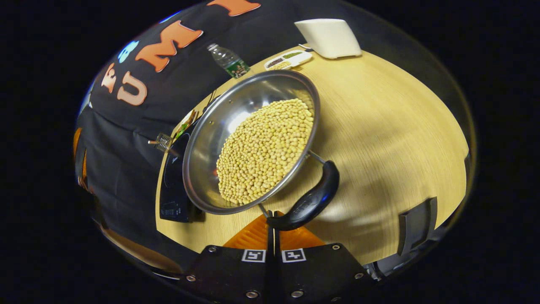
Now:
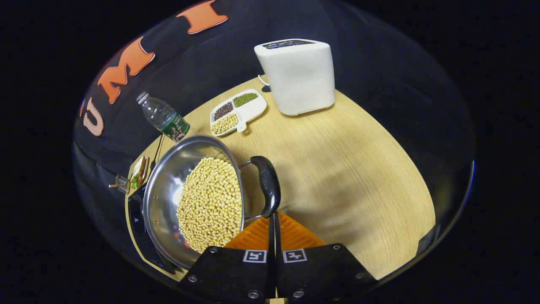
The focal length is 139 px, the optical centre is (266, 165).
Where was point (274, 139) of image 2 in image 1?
[322, 70]
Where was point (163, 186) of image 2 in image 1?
[224, 111]
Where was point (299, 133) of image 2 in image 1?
[339, 67]
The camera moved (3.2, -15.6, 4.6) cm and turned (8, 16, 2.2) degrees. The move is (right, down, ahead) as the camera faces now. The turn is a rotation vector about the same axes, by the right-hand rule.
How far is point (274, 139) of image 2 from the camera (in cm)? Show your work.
Match in image 1: (322, 70)
Lens distortion: too large to triangulate
Depth ≈ 23.3 cm
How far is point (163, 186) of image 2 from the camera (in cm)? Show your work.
Match in image 1: (224, 111)
Lens distortion: too large to triangulate
Depth ≈ 24.1 cm
